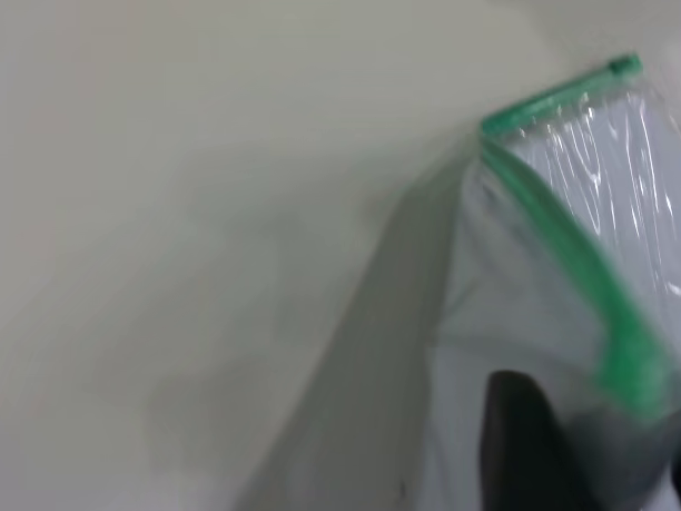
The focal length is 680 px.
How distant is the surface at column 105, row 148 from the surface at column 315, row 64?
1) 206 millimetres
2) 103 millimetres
2)
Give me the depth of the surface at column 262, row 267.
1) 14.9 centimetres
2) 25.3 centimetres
2)
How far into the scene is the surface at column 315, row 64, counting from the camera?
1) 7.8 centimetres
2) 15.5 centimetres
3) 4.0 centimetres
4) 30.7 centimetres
4)
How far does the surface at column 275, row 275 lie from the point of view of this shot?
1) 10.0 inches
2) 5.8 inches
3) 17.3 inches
1)
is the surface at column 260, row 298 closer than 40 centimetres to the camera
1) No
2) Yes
2)
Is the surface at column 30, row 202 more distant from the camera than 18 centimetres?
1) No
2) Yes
2)
